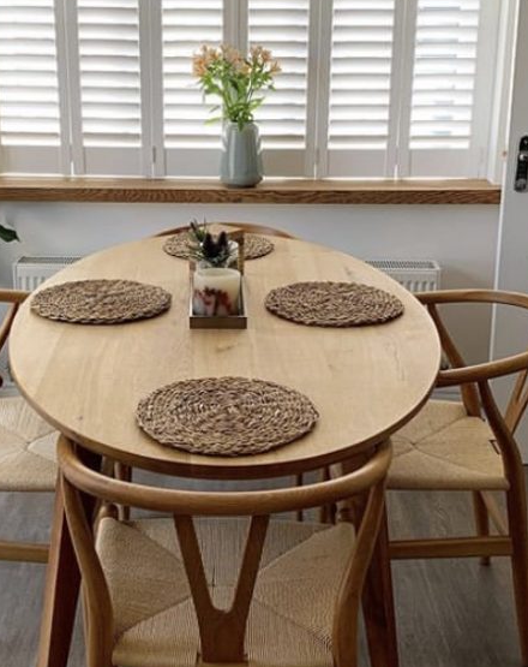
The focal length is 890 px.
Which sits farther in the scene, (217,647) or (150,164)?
(150,164)

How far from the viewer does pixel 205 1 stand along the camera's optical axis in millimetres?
2903

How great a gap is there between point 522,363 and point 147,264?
3.28 feet

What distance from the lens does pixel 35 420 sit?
7.05 feet

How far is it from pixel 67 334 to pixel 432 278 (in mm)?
1494

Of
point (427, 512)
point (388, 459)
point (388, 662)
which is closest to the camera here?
point (388, 459)

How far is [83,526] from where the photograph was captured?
1447 mm

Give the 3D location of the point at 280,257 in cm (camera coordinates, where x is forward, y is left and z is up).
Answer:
(244, -4, 21)

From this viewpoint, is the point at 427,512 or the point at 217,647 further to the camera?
the point at 427,512

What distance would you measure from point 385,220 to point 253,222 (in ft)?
1.51

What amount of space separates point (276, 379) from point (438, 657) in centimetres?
87

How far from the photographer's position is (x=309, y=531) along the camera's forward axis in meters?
1.83

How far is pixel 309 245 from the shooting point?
8.45ft

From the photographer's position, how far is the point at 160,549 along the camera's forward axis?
5.64 feet

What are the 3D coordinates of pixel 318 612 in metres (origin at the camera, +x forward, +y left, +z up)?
(1.59, -0.09, -0.47)

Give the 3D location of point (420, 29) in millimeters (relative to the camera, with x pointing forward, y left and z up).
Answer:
(2959, -535, 1032)

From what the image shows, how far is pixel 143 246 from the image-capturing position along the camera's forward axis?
254 cm

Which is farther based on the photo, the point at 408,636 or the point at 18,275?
the point at 18,275

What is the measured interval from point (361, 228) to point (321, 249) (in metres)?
0.61

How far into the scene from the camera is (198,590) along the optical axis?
4.70 feet

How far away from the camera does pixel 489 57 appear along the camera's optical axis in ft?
9.85

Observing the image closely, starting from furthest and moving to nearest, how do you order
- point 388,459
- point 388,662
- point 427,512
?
point 427,512 > point 388,662 > point 388,459

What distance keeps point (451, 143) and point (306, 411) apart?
182 cm
